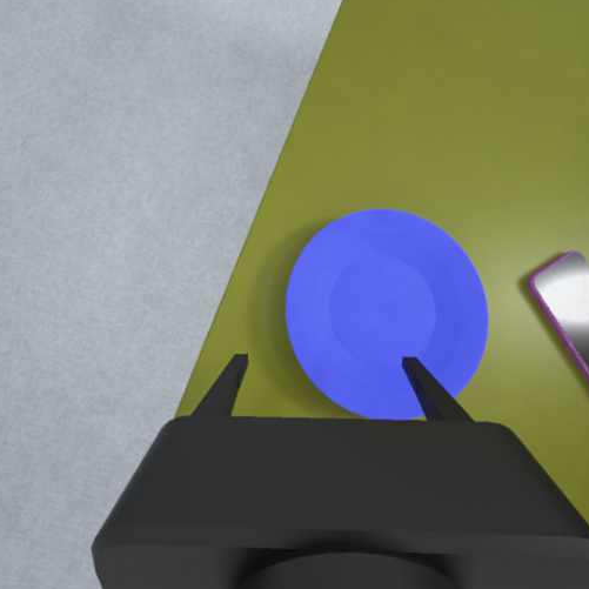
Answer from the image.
Q1. Along the viewing direction, how far away is the plate at (385, 310)?
A1. About 25 cm

Q2. Estimate how far from the lens the phone at (588, 326) is.
A2. About 26 cm

Q3. Tell me the distance between the camera and the point at (450, 175).
A3. About 28 cm

